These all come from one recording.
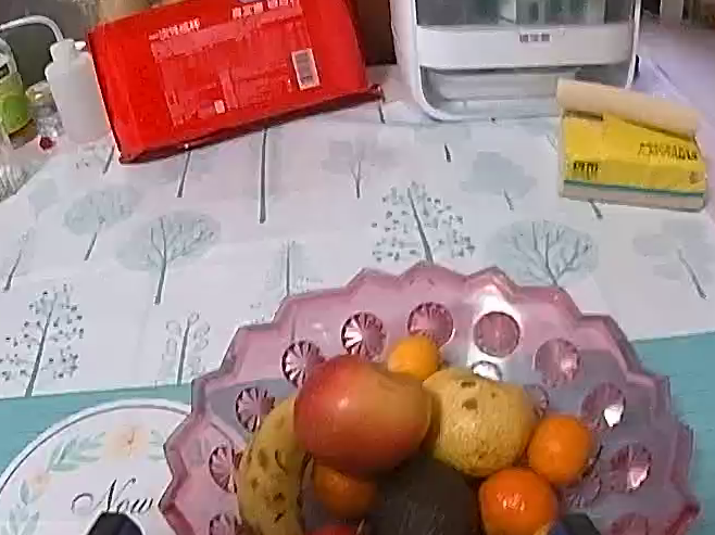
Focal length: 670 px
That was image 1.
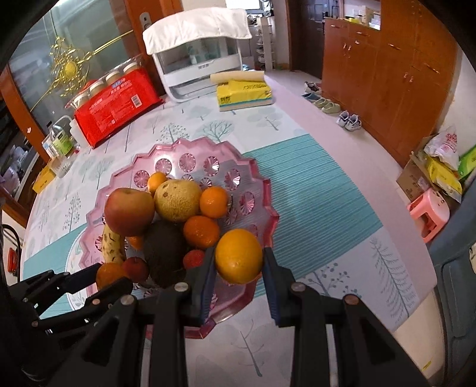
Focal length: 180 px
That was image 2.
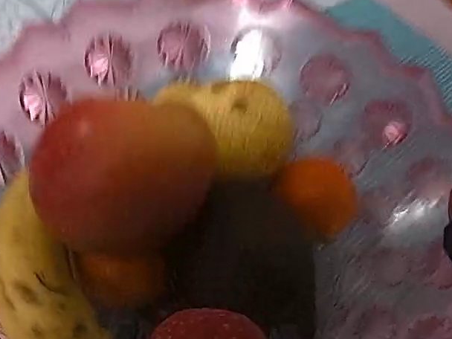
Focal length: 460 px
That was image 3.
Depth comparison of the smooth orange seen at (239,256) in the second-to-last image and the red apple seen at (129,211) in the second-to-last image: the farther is the red apple.
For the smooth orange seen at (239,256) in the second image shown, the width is 2.9 cm.
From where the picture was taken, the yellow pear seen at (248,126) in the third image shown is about 18.7 cm away.
